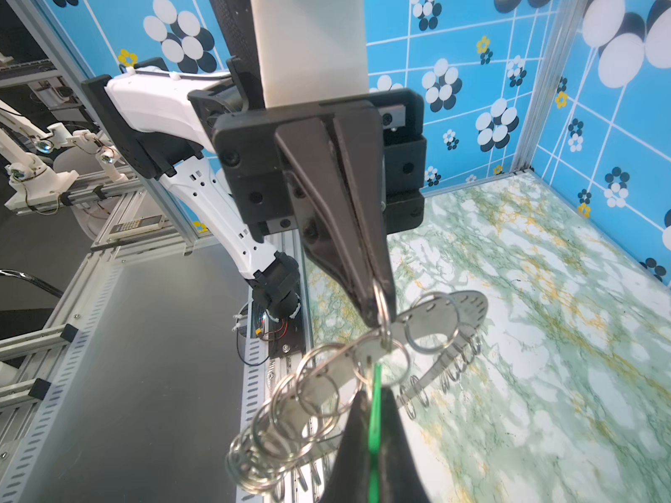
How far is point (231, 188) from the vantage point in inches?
5.48

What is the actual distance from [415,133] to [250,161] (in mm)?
86

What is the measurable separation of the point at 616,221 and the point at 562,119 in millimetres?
283

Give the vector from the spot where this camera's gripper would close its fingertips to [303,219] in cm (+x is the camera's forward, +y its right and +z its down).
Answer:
(4.3, -2.5, -6.4)

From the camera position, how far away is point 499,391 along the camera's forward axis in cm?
45.2

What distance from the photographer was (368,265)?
9.1 centimetres

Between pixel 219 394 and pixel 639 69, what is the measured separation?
98.9 cm

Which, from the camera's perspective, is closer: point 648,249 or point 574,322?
point 574,322

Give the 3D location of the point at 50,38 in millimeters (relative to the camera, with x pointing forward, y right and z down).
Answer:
(501, -461, -323)

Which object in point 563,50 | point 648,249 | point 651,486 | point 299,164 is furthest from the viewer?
point 563,50

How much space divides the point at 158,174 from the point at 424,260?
20.79 inches

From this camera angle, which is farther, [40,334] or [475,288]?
[40,334]

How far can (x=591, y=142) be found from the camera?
627mm

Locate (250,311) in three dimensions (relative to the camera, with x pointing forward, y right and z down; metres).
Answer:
(0.624, -0.176, 0.119)

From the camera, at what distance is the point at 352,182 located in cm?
10.2

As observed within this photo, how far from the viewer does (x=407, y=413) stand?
1.488 feet

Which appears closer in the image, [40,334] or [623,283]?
[623,283]

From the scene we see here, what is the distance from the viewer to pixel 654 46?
0.460m

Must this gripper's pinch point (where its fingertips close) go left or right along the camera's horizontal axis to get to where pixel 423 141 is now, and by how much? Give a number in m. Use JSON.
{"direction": "right", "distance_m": 0.037}

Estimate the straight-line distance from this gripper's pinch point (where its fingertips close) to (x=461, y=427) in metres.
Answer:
0.438

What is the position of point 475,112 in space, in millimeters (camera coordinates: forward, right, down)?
(725, 382, -352)

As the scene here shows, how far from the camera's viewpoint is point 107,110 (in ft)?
1.146

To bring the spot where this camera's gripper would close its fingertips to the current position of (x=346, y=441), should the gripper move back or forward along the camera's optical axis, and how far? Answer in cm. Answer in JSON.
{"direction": "back", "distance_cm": 2.3}

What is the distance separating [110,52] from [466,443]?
86.4cm

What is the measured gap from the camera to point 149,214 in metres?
0.907

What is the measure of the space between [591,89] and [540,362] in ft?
1.966

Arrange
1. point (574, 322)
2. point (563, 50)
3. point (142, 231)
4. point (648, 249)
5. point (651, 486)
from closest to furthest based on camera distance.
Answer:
point (651, 486) < point (574, 322) < point (648, 249) < point (563, 50) < point (142, 231)
